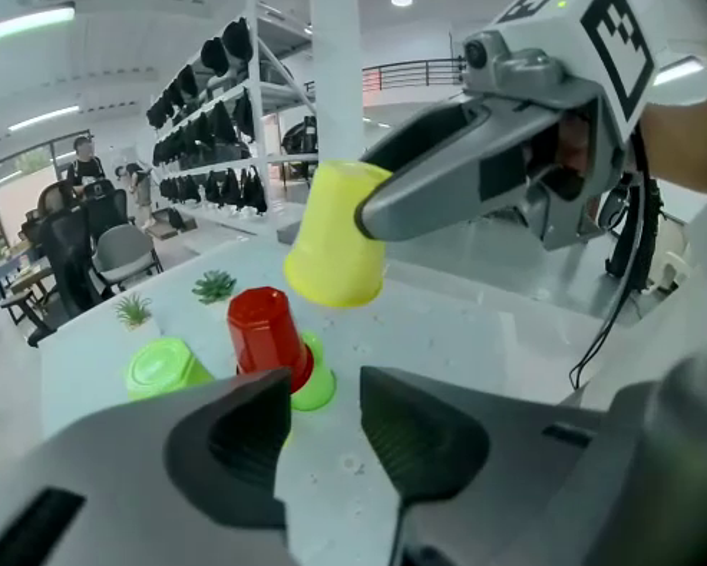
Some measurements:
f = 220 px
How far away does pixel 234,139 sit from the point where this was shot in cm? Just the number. 100.4
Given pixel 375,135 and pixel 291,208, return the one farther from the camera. pixel 375,135
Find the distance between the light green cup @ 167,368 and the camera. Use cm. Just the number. 9.3
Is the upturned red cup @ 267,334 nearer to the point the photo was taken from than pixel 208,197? yes
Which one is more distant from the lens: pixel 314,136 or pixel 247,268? pixel 314,136
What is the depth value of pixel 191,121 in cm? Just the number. 104.7
